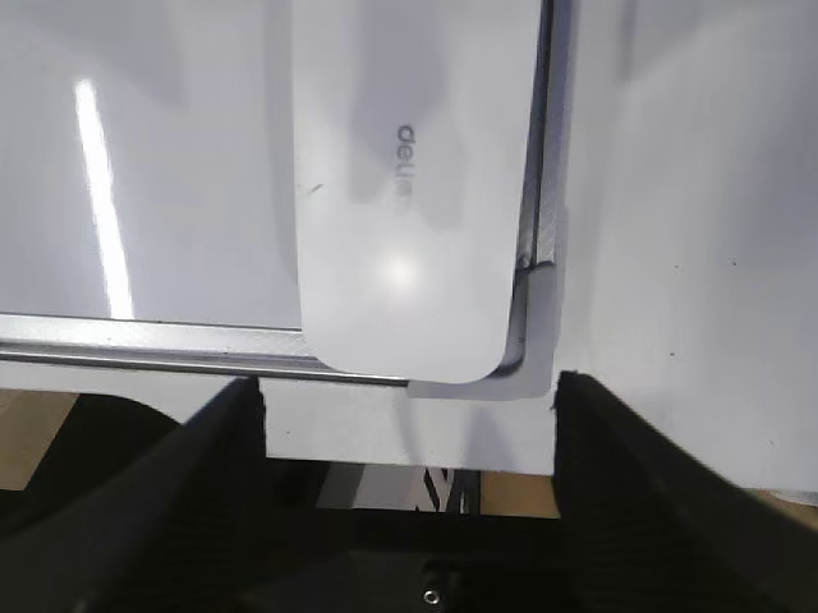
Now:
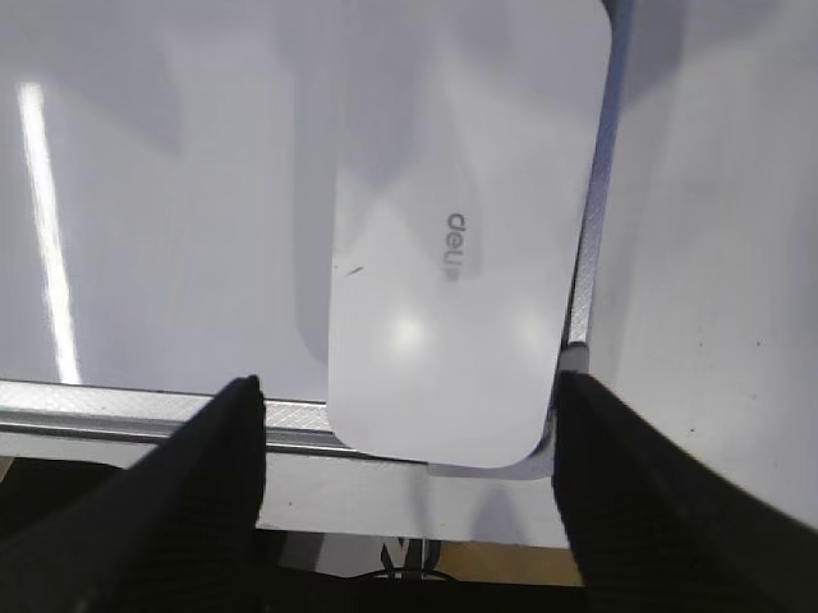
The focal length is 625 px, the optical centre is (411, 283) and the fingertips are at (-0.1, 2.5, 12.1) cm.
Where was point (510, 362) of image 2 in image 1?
[467, 275]
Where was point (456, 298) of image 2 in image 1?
[412, 212]
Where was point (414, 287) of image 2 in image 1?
[371, 204]
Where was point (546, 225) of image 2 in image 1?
[490, 134]
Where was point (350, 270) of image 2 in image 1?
[312, 187]
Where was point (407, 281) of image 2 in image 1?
[364, 197]
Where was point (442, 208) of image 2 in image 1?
[391, 122]
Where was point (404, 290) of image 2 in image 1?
[362, 208]
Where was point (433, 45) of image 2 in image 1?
out of view
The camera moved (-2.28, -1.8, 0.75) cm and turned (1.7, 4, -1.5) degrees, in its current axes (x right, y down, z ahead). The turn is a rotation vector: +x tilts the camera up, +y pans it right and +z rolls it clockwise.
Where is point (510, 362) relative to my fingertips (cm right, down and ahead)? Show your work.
Match in image 1: (467, 275)
Lens distortion: small
Corrected for the turn = (467, 275) rotated by (-1.7, -4, 1.5) degrees = (423, 294)
Disparity in x = 423 - 510 = -87 px
Pixels from centre = 423 - 411 = 12 px
Depth = (focal length * move right - pixels from centre * move ahead) / disparity = (625 * (-2.28) - 12 * 0.75) / (-87) = (-1425 - 9) / (-87) = -1434 / (-87) = 16.5 cm
Right of the camera = (x - centre x) * depth / focal length = (510 - 411) * 16.5 / 625 = 2.6 cm
Down from the camera = (y - centre y) * depth / focal length = (362 - 283) * 16.5 / 625 = 2.1 cm
Offset = (right, down, depth) - fingertips = (2.6, 2.1, 16.5) - (-0.1, 2.5, 12.1) = (2.7, -0.4, 4.4) cm
Between the fingers? no
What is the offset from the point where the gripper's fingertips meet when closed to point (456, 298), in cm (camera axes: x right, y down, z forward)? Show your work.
Match in image 1: (412, 212)
Lens distortion: small
Corrected for the turn = (412, 212) rotated by (-1.7, -4, 1.5) degrees = (370, 230)
Disparity in x = 370 - 456 = -86 px
Pixels from centre = 370 - 411 = -41 px
Depth = (focal length * move right - pixels from centre * move ahead) / disparity = (625 * (-2.28) - (-41) * 0.75) / (-86) = (-1425 - (-30.75)) / (-86) = -1394.25 / (-86) = 16.2 cm
Right of the camera = (x - centre x) * depth / focal length = (456 - 411) * 16.2 / 625 = 1.2 cm
Down from the camera = (y - centre y) * depth / focal length = (298 - 283) * 16.2 / 625 = 0.4 cm
Offset = (right, down, depth) - fingertips = (1.2, 0.4, 16.2) - (-0.1, 2.5, 12.1) = (1.3, -2.1, 4.1) cm
Between the fingers? no
